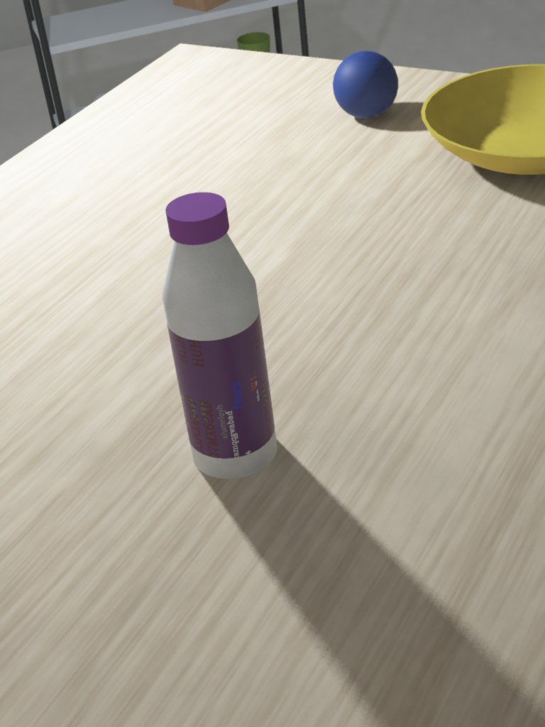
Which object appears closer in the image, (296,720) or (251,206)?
(296,720)

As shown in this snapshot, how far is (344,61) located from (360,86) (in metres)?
0.03

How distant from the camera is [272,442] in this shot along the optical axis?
0.64 meters

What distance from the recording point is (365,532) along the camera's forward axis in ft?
1.92

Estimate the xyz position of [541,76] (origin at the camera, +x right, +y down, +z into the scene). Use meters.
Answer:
(0.226, -0.241, 0.958)

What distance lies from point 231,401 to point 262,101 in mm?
518

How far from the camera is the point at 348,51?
3360 millimetres

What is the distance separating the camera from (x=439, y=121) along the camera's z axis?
92.3 centimetres

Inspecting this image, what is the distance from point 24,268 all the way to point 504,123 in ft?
1.35

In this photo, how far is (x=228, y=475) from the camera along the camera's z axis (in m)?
0.63

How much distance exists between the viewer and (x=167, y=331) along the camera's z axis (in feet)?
2.48

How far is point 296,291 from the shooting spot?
0.78 metres

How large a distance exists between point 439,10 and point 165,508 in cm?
322.7

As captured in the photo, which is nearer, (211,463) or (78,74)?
(211,463)

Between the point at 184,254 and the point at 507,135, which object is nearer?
the point at 184,254

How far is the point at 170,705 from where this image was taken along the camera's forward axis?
510 mm

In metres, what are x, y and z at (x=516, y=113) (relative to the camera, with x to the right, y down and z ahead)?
(0.204, -0.209, 0.953)

